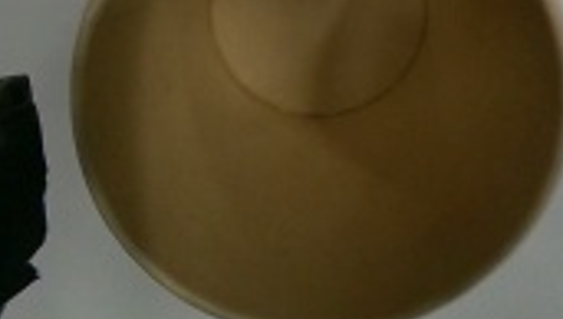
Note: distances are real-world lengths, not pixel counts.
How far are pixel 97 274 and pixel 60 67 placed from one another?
0.061 metres

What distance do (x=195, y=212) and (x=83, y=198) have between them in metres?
0.078

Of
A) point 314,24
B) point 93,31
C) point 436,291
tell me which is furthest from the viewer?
point 314,24

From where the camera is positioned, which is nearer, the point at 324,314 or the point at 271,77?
the point at 324,314

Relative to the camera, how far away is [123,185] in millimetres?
111

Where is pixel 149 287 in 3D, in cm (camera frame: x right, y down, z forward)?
(-3.7, 3.6, 21.0)

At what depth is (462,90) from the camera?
0.144 m

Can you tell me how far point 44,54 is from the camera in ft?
0.600

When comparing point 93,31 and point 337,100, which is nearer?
point 93,31

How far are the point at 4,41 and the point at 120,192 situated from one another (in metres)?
0.096

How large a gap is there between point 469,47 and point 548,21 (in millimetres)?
49

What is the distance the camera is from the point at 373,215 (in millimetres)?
141

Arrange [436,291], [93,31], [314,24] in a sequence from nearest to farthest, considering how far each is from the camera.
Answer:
[93,31] < [436,291] < [314,24]

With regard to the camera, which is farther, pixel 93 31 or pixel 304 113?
pixel 304 113

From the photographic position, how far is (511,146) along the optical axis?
11.9cm

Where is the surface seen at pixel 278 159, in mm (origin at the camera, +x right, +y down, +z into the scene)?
(-1, 0, 160)

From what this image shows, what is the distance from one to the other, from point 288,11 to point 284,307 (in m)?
0.080

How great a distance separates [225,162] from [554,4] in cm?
7.8

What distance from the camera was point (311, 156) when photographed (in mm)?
163

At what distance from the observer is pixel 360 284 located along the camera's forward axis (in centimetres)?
12.5

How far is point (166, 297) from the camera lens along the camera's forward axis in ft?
0.694

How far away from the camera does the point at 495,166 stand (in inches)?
4.80

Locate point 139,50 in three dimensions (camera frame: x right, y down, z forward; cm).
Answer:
(-2.5, -1.9, 12.6)
